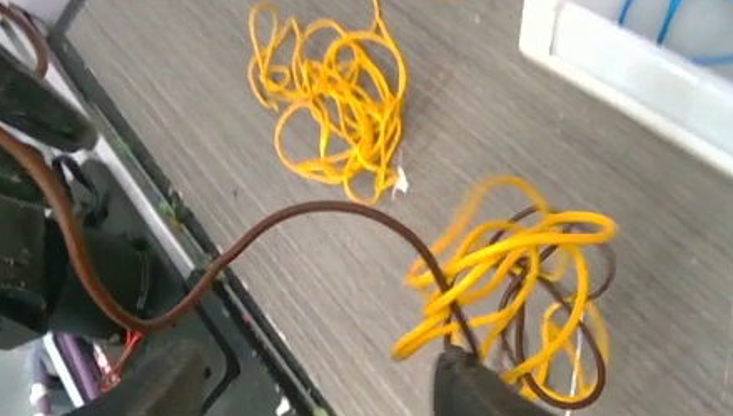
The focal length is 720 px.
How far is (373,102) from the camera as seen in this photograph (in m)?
0.354

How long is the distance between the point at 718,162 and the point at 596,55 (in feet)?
0.186

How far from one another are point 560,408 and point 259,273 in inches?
6.80

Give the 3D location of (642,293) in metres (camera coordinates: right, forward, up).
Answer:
(0.104, 0.277, -0.033)

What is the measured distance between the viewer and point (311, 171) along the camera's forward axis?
37.7 cm

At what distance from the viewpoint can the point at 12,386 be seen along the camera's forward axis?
0.472 metres

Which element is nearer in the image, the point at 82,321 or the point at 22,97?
the point at 22,97

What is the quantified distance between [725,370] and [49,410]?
389 millimetres

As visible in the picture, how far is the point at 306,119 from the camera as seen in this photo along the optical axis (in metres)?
0.391

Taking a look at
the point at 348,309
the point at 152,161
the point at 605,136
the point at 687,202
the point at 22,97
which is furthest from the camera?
the point at 152,161

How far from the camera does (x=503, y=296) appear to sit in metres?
0.301

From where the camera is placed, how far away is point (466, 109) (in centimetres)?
33.9

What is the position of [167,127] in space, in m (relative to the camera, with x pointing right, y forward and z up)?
(-0.125, 0.453, 0.050)

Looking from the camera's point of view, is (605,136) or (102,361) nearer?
(605,136)

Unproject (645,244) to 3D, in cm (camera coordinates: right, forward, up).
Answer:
(10.6, 28.1, -1.4)

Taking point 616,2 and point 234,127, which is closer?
point 616,2

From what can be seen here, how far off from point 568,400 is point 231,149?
235 millimetres

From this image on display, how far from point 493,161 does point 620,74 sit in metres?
0.075

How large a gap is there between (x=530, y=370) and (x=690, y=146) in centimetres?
9.9

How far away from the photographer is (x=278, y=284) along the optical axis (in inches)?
14.71

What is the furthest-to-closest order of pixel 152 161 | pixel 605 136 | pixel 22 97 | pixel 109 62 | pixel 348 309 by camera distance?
pixel 109 62 > pixel 152 161 > pixel 348 309 > pixel 605 136 > pixel 22 97

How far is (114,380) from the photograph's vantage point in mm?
413

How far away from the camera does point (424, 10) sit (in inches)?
14.40
